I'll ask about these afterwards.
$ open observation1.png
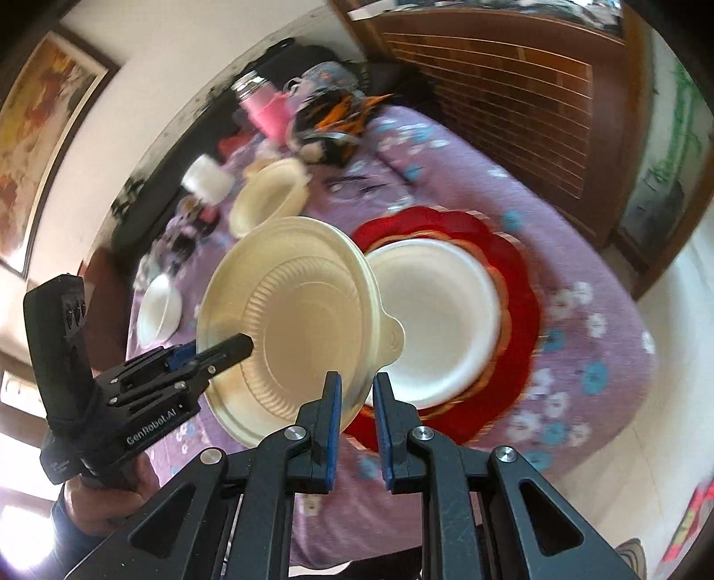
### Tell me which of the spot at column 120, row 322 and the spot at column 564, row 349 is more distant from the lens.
It's the spot at column 120, row 322.

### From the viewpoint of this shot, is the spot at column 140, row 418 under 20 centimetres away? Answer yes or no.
yes

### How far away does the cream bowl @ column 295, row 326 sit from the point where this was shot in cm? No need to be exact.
Its depth is about 19 centimetres.

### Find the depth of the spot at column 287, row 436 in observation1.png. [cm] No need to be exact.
Roughly 8 centimetres from the viewpoint.

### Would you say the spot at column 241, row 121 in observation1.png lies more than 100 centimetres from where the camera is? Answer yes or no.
no

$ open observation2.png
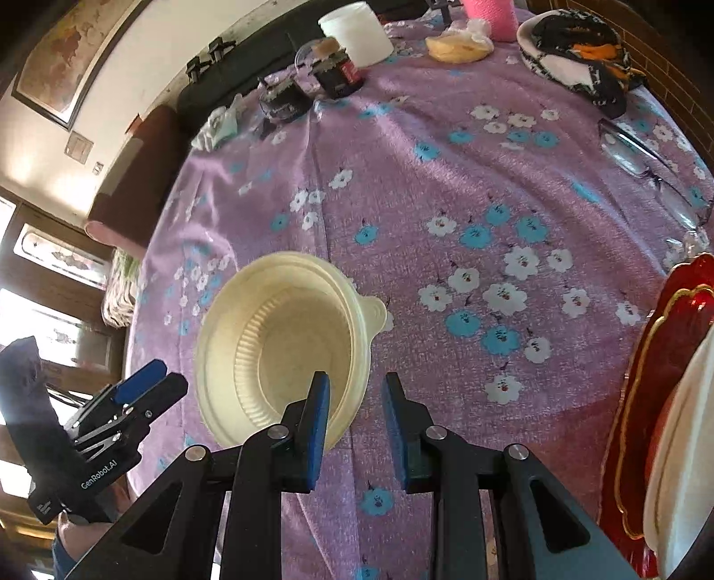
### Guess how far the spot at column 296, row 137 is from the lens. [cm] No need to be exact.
The camera is 31 centimetres from the spot at column 296, row 137.

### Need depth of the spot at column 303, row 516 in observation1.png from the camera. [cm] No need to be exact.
The spot at column 303, row 516 in observation1.png sits about 21 centimetres away.

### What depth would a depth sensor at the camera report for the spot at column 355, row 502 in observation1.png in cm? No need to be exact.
Close to 20 centimetres.

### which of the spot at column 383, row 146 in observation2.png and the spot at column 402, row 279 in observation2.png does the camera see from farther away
That's the spot at column 383, row 146 in observation2.png.

